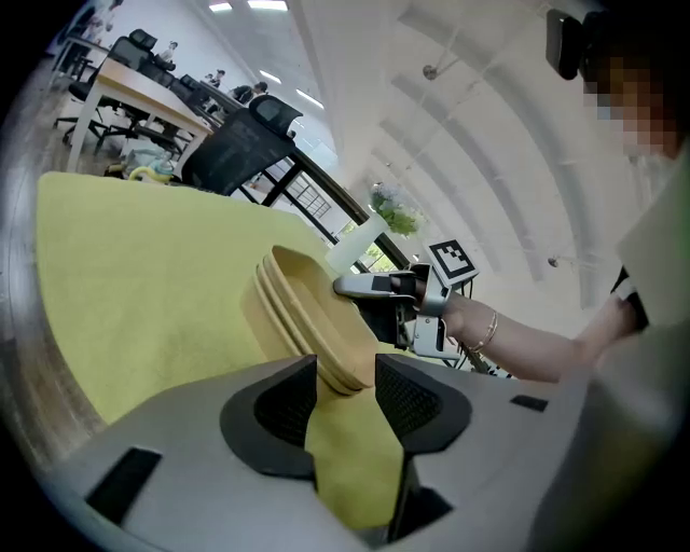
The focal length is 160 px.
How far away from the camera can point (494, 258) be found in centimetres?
385.5

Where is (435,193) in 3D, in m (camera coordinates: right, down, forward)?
(2.582, -2.390, 4.097)

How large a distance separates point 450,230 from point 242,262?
593.8 cm

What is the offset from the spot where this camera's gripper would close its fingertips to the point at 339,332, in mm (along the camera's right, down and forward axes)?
(-17, 23, 99)

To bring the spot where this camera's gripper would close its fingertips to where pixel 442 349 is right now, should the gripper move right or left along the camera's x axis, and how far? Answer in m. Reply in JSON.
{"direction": "right", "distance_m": 0.107}

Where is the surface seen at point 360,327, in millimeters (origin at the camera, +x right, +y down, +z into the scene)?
(19, 67, 205)

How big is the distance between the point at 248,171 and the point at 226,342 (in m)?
0.84

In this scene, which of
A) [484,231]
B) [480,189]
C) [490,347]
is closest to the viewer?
[490,347]

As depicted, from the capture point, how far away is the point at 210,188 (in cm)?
60.9

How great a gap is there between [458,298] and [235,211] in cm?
41.0

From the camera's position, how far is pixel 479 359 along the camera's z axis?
3.461ft

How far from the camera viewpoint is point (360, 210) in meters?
0.85

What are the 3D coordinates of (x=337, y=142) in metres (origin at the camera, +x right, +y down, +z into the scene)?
(-0.209, -3.415, 3.496)

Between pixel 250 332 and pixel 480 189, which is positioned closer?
pixel 250 332

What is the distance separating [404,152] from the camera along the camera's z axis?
12.158 feet

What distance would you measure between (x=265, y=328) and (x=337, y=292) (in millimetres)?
105

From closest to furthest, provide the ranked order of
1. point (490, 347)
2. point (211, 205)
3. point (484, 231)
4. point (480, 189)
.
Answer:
point (490, 347) → point (211, 205) → point (480, 189) → point (484, 231)

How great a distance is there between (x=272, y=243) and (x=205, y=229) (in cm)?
14.6

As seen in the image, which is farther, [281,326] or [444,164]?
[444,164]

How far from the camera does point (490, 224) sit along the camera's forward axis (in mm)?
3270

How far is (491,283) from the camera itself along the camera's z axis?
4149 mm

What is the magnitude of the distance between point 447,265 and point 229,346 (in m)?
0.25

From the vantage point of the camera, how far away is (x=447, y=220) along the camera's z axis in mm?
4500

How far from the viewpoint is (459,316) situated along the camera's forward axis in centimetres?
18.7

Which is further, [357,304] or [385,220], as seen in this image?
[385,220]

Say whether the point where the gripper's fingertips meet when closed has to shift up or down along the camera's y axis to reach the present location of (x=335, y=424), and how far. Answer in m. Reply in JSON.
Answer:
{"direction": "down", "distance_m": 0.101}

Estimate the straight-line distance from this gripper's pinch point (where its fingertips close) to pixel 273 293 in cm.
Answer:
8.1
